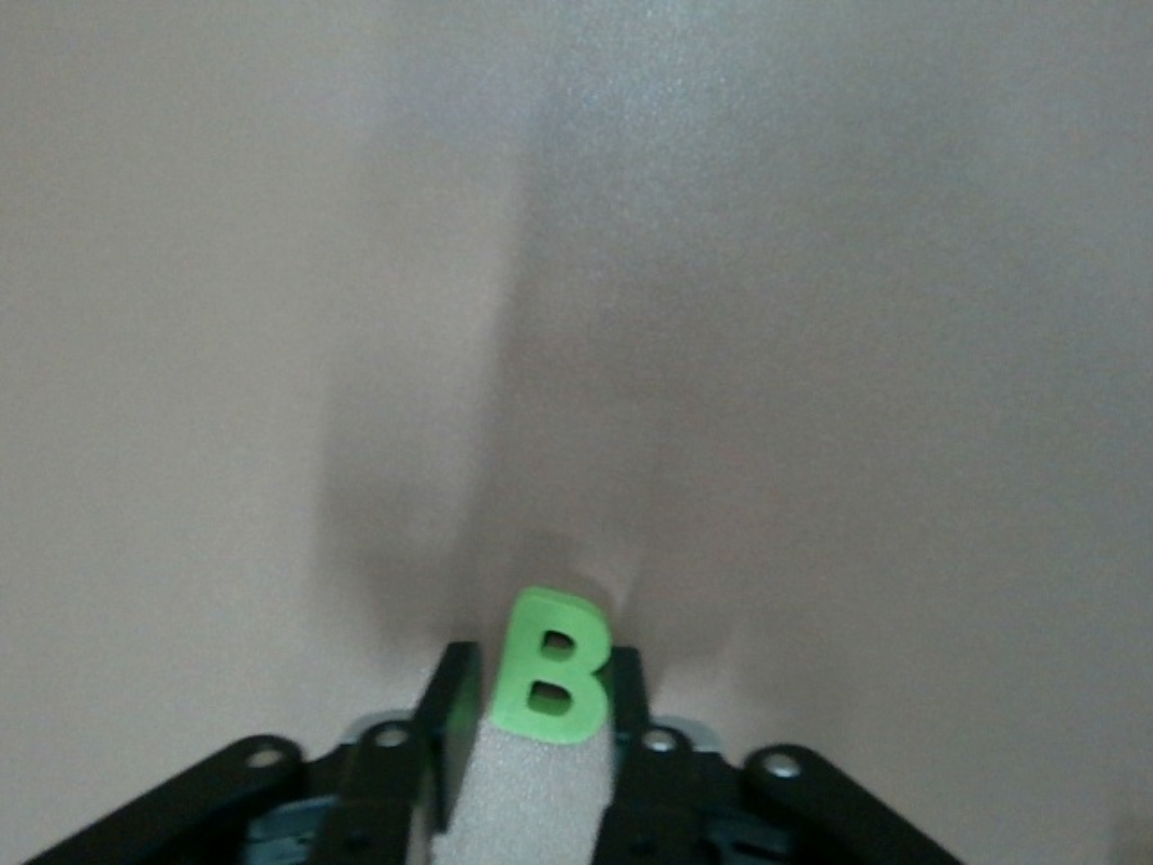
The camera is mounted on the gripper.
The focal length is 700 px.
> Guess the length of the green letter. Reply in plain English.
close to 3.1 centimeters
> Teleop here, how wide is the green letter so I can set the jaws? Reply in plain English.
My estimate is 2.0 centimeters.
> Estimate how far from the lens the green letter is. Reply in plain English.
Looks like 15.5 centimeters.
